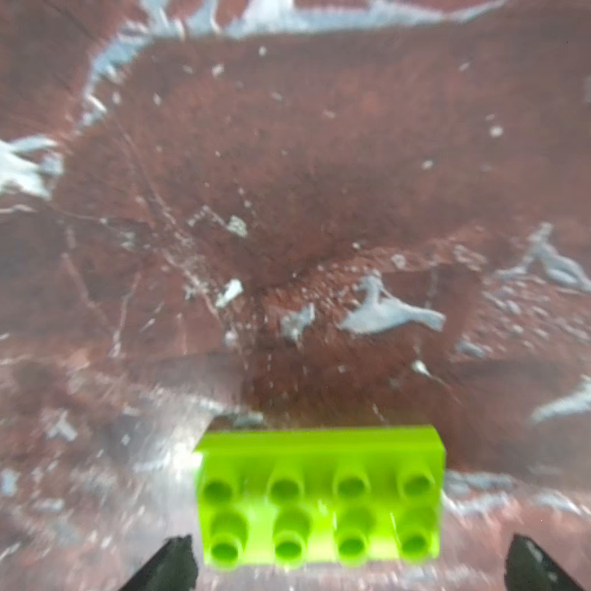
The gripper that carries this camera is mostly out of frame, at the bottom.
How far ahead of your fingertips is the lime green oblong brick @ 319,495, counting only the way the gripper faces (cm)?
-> 0.7 cm
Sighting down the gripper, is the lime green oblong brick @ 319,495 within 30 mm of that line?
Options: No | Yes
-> Yes
